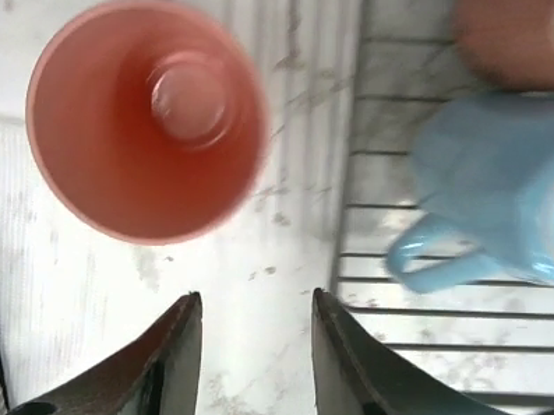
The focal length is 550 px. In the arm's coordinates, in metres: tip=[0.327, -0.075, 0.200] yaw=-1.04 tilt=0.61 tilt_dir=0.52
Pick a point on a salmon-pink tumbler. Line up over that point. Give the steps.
Salmon-pink tumbler: pixel (147, 116)
Going straight down, the gripper lands at: (255, 184)
Gap right in the image ≈ -0.062 m
Gap up in the image ≈ 0.041 m
Image right, in the arm's axes = (cos(yaw), sin(yaw)) = (cos(-1.04), sin(-1.04)) = (0.506, -0.862)
Image up, in the arm's axes = (-sin(yaw), cos(yaw)) = (0.862, 0.506)
Move = gap right × image right + gap up × image up = -0.062 × (0.506, -0.862) + 0.041 × (0.862, 0.506) = (0.004, 0.074) m
Goal = tip + move = (0.327, -0.075) + (0.004, 0.074) = (0.331, -0.001) m
Length of the move = √(0.004² + 0.074²) = 0.074 m
Lined up before the move (within 0.02 m)? 0.074 ≥ 0.02, so no
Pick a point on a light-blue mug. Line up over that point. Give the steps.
Light-blue mug: pixel (553, 185)
Going straight down, the gripper lands at: (255, 184)
Gap right in the image ≈ 0.108 m
Gap up in the image ≈ 0.022 m
Image right, in the arm's axes = (cos(yaw), sin(yaw)) = (cos(-1.04), sin(-1.04)) = (0.506, -0.862)
Image up, in the arm's axes = (-sin(yaw), cos(yaw)) = (0.862, 0.506)
Move = gap right × image right + gap up × image up = 0.108 × (0.506, -0.862) + 0.022 × (0.862, 0.506) = (0.074, -0.082) m
Goal = tip + move = (0.327, -0.075) + (0.074, -0.082) = (0.401, -0.157) m
Length of the move = √(0.074² + (-0.082)²) = 0.110 m
Lined up before the move (within 0.02 m)? 0.110 ≥ 0.02, so no
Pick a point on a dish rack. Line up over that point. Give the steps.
Dish rack: pixel (525, 347)
Going straight down, the gripper lands at: (255, 184)
Gap right in the image ≈ 0.183 m
Gap up in the image ≈ -0.113 m
Image right, in the arm's axes = (cos(yaw), sin(yaw)) = (cos(-1.04), sin(-1.04)) = (0.506, -0.862)
Image up, in the arm's axes = (-sin(yaw), cos(yaw)) = (0.862, 0.506)
Move = gap right × image right + gap up × image up = 0.183 × (0.506, -0.862) + (-0.113) × (0.862, 0.506) = (-0.005, -0.215) m
Goal = tip + move = (0.327, -0.075) + (-0.005, -0.215) = (0.322, -0.290) m
Length of the move = √((-0.005)² + (-0.215)²) = 0.215 m
Lined up before the move (within 0.02 m)? 0.215 ≥ 0.02, so no
